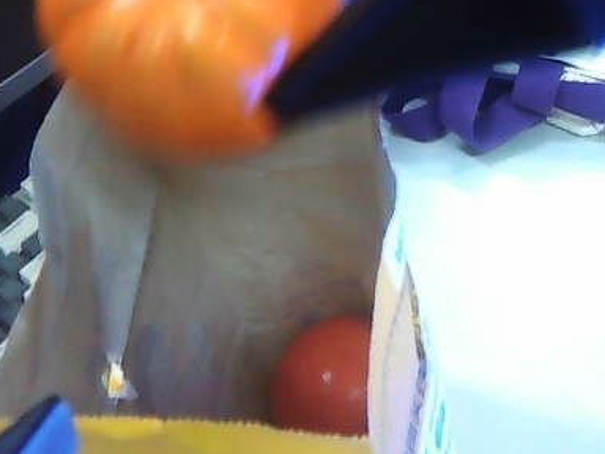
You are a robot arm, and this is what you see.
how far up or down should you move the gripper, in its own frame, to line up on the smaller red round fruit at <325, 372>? Down: 20.7 cm
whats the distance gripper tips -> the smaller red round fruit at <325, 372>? About 28.3 cm
